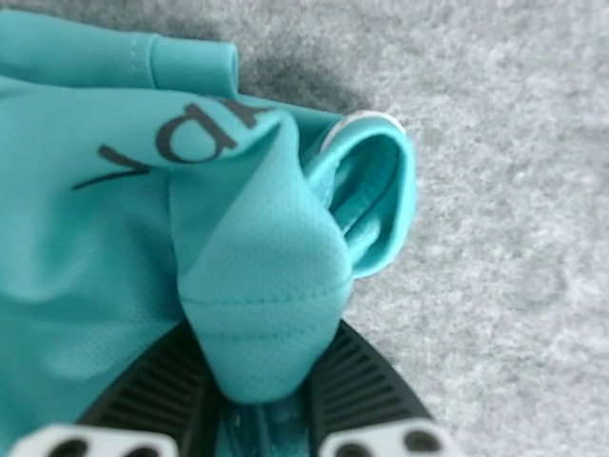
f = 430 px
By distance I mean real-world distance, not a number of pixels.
the point at 466,137–the point at 333,408 distance: 3in
the point at 186,147/the teal shirt seen at 144,219 closer to camera: the point at 186,147
the point at 286,38 compared to the point at 333,408, nearer: the point at 333,408
the point at 466,137 z-depth: 5in
